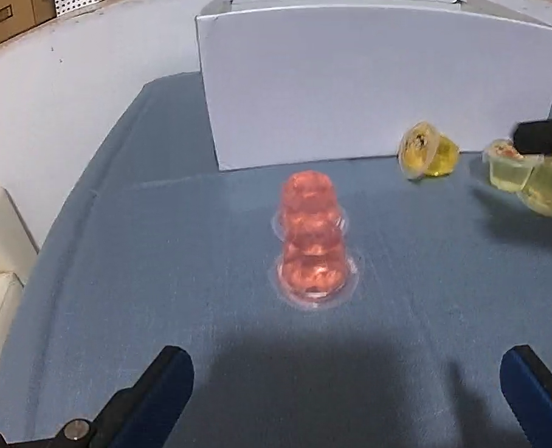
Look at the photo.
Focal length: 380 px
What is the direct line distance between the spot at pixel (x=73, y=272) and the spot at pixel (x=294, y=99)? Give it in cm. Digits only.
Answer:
19.0
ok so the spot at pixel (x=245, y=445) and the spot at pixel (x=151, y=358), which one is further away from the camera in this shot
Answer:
spot at pixel (x=151, y=358)
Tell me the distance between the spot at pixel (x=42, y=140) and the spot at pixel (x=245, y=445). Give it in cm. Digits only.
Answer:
66.3
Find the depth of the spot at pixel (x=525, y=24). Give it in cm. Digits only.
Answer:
20.2
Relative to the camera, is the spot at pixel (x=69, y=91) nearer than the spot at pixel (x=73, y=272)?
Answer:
No
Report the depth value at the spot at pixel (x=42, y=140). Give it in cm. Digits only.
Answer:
58.3
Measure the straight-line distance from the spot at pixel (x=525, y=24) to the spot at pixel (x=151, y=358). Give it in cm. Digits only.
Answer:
32.5
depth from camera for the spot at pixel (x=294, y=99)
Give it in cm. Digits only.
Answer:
25.0
